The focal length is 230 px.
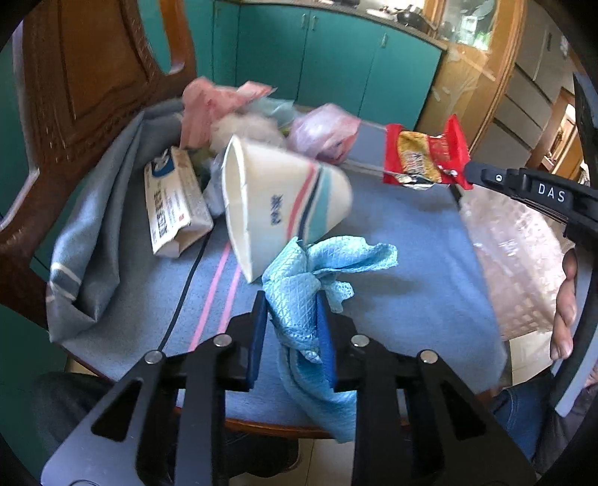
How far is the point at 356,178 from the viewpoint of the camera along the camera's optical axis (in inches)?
9.85

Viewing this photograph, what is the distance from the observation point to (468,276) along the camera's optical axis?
6.86 inches

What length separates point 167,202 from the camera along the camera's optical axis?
0.168 meters

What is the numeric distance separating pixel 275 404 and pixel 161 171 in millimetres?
223

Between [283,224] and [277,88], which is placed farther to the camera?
[277,88]

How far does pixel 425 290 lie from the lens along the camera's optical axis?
167mm

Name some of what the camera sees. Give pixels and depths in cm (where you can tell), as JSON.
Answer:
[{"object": "crumpled light blue cloth", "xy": [314, 269]}, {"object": "white carton", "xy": [172, 202], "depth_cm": 16.5}, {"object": "striped white paper cup", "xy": [284, 202], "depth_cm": 14.4}, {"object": "blue-covered table", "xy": [411, 269], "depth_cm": 17.9}]

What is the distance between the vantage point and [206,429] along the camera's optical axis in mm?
39

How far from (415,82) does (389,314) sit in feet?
5.215

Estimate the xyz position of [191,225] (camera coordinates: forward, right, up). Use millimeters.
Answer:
(154, -70, 11)

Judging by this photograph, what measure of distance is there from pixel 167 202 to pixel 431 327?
9.22 inches

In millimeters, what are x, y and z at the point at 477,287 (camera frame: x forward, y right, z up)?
(166, 187, -47)

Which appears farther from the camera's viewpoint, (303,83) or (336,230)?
(303,83)

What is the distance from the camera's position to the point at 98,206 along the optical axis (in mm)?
125

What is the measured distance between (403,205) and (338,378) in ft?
0.712

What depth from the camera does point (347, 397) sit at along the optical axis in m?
0.100

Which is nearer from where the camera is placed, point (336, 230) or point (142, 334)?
point (142, 334)

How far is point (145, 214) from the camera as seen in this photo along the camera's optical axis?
0.191 meters
